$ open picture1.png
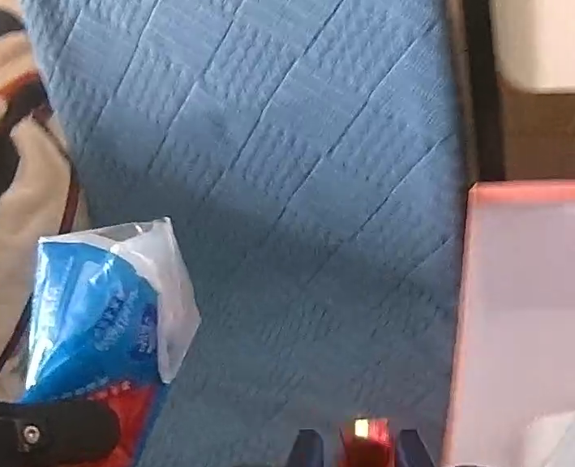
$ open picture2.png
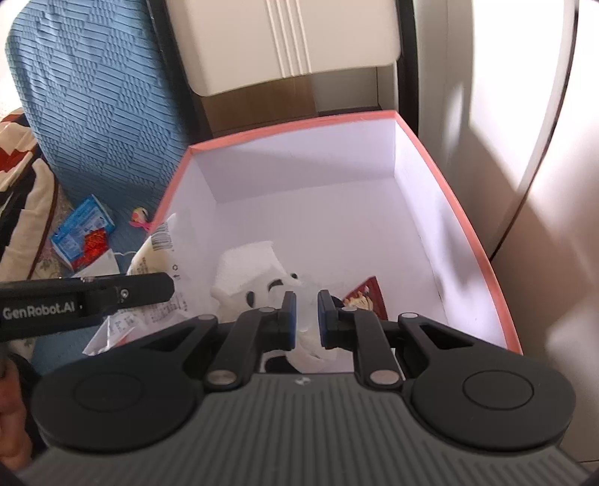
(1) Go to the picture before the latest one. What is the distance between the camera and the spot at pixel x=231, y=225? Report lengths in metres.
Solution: 0.550 m
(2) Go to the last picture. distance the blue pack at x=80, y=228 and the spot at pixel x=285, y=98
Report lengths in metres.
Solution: 0.661 m
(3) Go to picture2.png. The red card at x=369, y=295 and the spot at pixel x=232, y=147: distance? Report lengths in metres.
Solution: 0.268 m
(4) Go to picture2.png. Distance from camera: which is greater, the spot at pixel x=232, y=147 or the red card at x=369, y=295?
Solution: the spot at pixel x=232, y=147
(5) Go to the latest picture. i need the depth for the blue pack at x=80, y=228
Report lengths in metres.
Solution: 0.448 m
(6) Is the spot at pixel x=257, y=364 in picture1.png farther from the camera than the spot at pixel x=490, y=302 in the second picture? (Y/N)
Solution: Y
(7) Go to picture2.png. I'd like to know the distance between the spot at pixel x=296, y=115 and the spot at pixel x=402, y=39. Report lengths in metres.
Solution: 0.563 m
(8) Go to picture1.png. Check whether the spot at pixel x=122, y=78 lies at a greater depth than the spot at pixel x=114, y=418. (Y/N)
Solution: Y
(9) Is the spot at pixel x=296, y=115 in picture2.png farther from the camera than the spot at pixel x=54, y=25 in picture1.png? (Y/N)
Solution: Y
